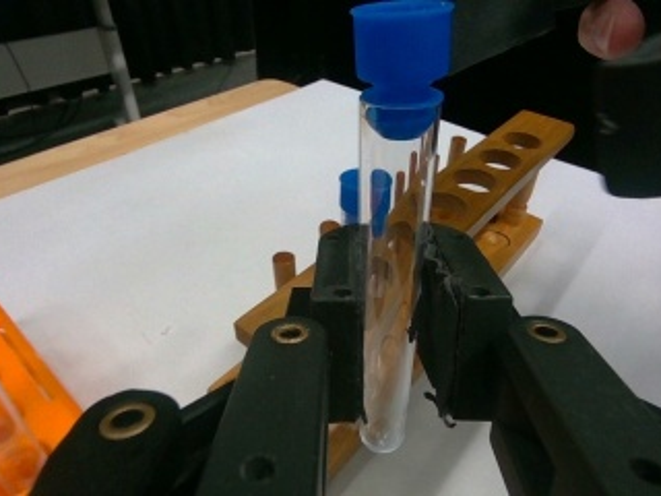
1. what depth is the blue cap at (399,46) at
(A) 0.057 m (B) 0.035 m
A
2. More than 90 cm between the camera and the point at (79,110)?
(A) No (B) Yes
B
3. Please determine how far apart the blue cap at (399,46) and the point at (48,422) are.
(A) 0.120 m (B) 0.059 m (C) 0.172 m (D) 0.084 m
C
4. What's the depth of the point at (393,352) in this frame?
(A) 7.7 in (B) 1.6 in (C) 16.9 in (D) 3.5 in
D
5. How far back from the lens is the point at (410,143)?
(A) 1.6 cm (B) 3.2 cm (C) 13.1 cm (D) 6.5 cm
D
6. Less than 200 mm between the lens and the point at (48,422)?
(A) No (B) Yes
B
